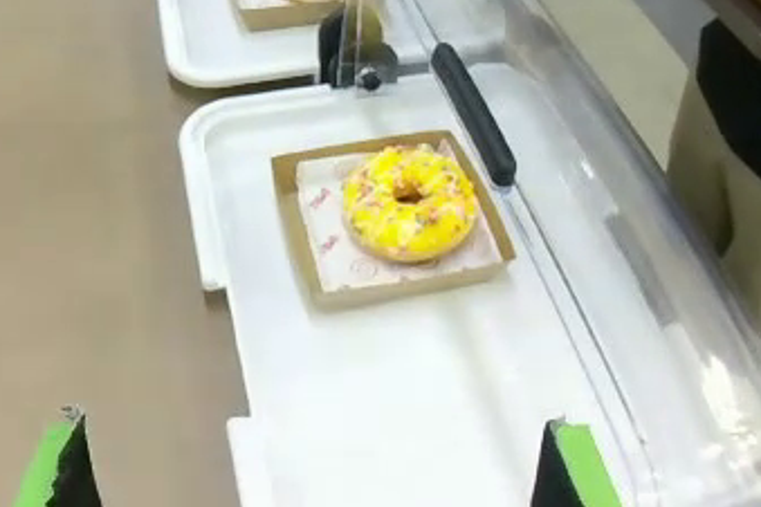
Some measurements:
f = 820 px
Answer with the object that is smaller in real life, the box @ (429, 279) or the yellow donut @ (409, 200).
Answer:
The yellow donut.
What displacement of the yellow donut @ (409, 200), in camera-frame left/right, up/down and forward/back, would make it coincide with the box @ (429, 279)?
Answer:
Right 7 mm, then down 52 mm, then back 42 mm.
